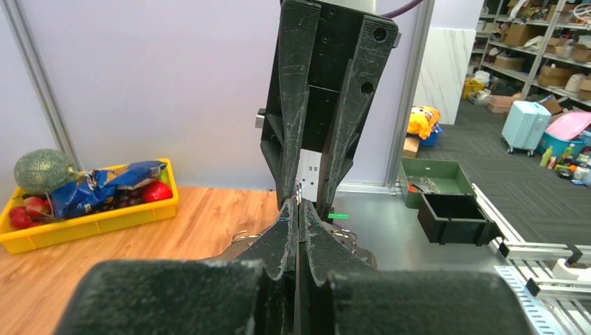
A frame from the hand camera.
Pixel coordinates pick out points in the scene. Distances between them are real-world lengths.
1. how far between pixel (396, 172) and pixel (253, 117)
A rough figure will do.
approx 18 in
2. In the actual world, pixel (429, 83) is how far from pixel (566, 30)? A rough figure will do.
I'd say 89 in.
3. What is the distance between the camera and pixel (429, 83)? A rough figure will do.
About 147 in.
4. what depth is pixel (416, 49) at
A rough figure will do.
Around 30 in.
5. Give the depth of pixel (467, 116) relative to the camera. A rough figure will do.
Somewhere near 167 in.
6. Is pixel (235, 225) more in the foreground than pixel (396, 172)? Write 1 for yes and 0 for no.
1
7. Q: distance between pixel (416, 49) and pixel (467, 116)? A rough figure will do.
Somewhere around 161 in.
